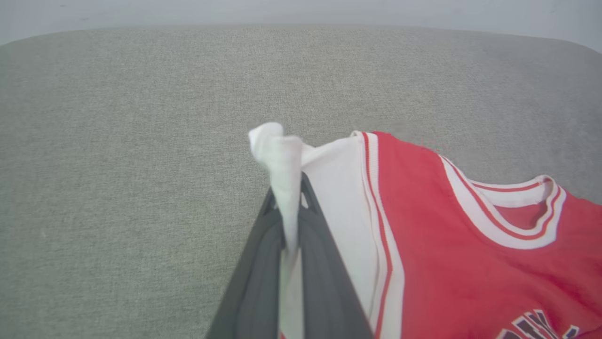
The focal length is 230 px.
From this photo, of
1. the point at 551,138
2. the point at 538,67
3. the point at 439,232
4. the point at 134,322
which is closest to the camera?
the point at 134,322

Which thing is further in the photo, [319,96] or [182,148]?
[319,96]

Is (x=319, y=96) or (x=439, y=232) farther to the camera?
(x=319, y=96)

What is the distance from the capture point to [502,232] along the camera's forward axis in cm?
18.6

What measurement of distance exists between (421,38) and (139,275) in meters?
0.432

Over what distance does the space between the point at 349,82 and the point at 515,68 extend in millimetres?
268

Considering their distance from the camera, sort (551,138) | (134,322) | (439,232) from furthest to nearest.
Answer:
1. (551,138)
2. (439,232)
3. (134,322)

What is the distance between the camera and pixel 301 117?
0.232 m

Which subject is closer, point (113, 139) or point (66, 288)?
point (66, 288)

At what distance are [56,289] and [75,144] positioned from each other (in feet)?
0.395

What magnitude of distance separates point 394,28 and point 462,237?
309 mm

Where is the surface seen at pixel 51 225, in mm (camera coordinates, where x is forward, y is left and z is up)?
(167, 191, -49)

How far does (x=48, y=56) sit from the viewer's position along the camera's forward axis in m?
0.255

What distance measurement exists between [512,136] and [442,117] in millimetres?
86

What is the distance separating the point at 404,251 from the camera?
16.5cm

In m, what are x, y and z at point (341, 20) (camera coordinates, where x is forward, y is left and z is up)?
(0.506, -0.094, 0.317)

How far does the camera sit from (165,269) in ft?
0.530

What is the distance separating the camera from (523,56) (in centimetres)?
34.3

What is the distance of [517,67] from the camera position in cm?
32.1

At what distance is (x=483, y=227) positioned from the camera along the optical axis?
184 millimetres

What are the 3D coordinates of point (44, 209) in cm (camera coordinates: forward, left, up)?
(17.2, 20.2, -3.7)

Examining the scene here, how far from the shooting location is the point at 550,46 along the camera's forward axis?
38.3 cm

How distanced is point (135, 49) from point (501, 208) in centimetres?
42.6
